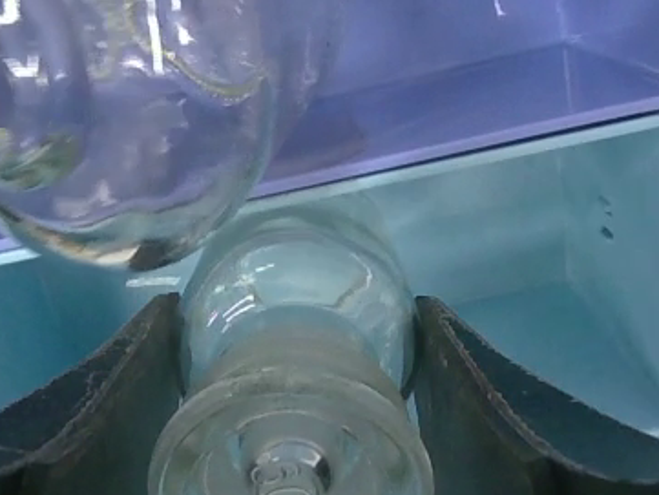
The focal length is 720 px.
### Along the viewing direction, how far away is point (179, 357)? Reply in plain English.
I'd say 5.1 in.

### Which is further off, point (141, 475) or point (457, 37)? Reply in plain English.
Point (457, 37) is further.

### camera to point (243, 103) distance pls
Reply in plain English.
It's 3.9 in away.

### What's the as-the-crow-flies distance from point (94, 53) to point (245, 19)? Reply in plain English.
Best guess: 0.8 in.

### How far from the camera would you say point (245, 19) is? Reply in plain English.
It's roughly 3.7 in from the lens.

